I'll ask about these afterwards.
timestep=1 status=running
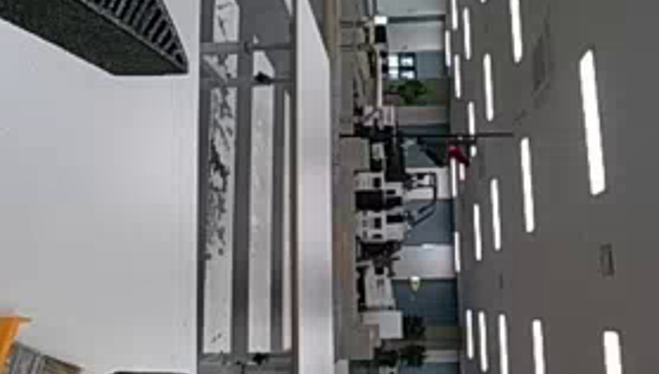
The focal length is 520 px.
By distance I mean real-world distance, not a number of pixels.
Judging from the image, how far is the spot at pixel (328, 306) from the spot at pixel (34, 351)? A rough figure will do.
Approximately 1.4 m.
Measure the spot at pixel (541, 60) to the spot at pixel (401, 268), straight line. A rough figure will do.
Estimated: 5.2 m.
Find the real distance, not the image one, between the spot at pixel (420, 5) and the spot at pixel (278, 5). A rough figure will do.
Close to 5.7 m.
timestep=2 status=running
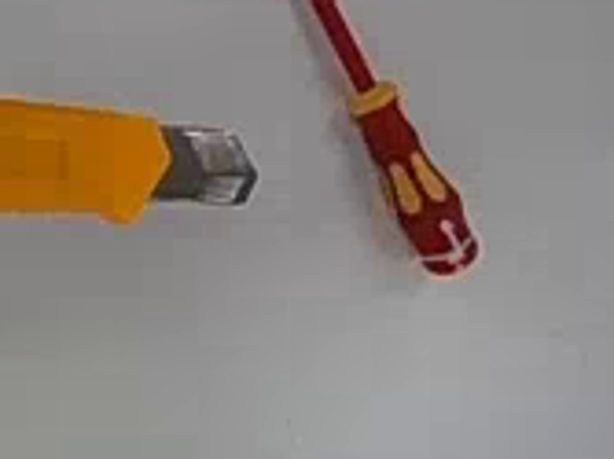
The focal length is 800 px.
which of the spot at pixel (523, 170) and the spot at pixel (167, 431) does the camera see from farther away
The spot at pixel (523, 170) is further away.
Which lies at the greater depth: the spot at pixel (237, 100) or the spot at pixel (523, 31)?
The spot at pixel (523, 31) is the more distant one.
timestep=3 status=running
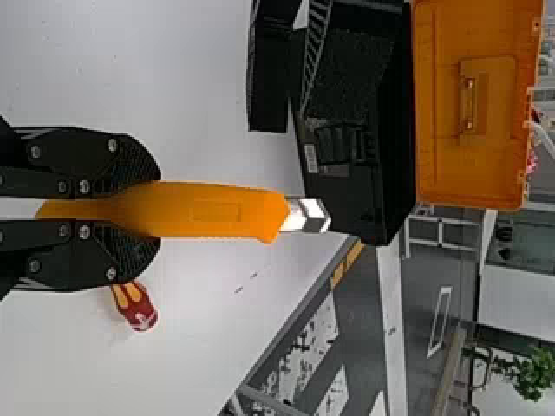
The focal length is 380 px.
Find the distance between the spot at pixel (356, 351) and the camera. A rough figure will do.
3.1 m from the camera.
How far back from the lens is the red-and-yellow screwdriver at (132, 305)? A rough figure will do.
Approximately 0.4 m.
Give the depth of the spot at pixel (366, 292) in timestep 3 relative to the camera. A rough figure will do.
Its depth is about 3.2 m.
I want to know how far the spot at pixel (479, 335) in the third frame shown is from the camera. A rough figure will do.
Looks like 8.8 m.
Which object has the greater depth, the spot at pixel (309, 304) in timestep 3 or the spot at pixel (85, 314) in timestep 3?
Probably the spot at pixel (309, 304) in timestep 3.
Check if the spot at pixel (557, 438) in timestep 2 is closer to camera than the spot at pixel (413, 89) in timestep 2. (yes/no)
no
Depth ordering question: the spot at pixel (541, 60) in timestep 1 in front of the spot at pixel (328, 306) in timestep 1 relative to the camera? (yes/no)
no
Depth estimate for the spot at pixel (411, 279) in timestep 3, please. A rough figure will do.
The camera is 4.3 m from the spot at pixel (411, 279) in timestep 3.
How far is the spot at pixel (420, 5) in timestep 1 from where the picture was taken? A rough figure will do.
That's 9.5 m.
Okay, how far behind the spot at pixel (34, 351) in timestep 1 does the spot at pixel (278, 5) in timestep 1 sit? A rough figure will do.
By about 4.2 m.
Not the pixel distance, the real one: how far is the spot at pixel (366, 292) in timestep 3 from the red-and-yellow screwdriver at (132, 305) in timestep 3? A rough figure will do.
I'd say 3.0 m.
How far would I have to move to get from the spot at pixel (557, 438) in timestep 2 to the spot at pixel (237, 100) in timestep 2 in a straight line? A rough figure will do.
Approximately 0.3 m.
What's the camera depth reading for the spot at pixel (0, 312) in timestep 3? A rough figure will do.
Looks like 0.3 m.
